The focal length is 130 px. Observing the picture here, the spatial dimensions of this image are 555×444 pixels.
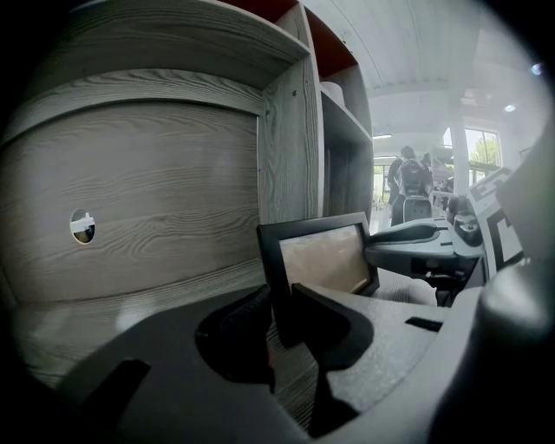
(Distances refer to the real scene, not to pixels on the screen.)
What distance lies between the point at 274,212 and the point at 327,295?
15.4cm

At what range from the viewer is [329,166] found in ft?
1.224

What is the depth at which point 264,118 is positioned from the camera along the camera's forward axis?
19.3cm

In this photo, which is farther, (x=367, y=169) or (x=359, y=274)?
(x=367, y=169)

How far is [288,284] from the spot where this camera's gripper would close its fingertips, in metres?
0.004

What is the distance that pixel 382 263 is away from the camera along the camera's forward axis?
0.391 feet

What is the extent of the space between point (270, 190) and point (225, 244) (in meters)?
0.122

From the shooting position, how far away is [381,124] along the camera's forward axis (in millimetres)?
2436

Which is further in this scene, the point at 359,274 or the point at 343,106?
the point at 343,106

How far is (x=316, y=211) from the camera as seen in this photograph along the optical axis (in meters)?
0.147

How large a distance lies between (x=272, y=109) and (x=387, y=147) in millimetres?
4971

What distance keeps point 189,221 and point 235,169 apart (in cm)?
11.1

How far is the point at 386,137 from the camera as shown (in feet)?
8.769

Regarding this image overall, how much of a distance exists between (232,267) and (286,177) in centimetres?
18.0

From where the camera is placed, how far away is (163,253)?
15.6 cm

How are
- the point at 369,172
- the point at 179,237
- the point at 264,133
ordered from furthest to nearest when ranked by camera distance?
the point at 369,172 → the point at 264,133 → the point at 179,237

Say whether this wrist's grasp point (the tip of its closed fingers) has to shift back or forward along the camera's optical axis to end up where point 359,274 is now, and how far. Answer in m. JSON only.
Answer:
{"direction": "forward", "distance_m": 0.023}

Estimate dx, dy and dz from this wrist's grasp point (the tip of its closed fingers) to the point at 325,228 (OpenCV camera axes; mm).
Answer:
(41, -45, 19)

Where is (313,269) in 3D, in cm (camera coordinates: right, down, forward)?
(3.4, 4.6, 11.8)

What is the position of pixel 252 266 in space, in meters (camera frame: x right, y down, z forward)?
(-0.046, 0.085, 0.229)

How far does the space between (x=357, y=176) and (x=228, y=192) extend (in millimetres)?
325

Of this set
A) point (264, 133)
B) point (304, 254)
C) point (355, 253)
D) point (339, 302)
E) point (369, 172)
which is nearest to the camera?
point (339, 302)

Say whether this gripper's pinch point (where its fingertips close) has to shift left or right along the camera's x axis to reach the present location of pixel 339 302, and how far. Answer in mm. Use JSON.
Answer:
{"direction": "right", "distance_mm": 28}

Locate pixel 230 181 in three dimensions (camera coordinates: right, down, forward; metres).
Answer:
(-0.079, -0.064, 0.205)

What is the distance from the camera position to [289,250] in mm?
114

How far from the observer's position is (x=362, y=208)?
31.9 cm

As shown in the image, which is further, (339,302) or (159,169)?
(159,169)
